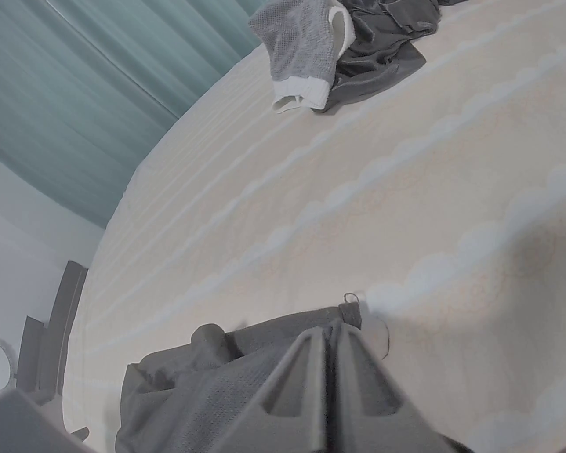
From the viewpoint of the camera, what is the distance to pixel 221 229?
0.776 feet

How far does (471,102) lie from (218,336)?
9.19 inches

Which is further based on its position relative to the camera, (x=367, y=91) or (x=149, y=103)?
(x=149, y=103)

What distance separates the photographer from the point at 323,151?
187 millimetres

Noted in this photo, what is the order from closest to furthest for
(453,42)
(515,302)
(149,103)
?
(515,302) < (453,42) < (149,103)

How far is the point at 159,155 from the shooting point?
87.6cm

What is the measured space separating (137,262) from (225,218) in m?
0.28

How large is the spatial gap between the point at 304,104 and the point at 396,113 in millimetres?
98

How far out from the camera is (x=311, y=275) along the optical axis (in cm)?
13.8

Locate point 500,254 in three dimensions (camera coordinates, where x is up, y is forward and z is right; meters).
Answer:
(-0.014, 0.072, 0.095)

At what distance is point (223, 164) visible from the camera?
0.32 metres

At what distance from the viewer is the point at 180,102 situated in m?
1.37

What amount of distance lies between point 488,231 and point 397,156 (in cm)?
7.6

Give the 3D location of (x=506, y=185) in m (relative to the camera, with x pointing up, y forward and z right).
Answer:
(0.019, 0.079, 0.111)

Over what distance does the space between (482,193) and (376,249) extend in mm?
65

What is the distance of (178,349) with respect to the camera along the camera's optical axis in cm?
17.6

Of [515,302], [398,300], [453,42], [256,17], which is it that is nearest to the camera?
[515,302]

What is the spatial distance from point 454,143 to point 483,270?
3.14 inches

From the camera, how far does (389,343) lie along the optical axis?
0.302 ft

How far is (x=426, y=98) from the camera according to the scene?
0.14 metres

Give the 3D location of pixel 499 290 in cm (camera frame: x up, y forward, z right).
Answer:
(-2.9, 6.8, 8.9)

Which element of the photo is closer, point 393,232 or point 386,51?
point 393,232

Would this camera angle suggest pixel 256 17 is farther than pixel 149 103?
No
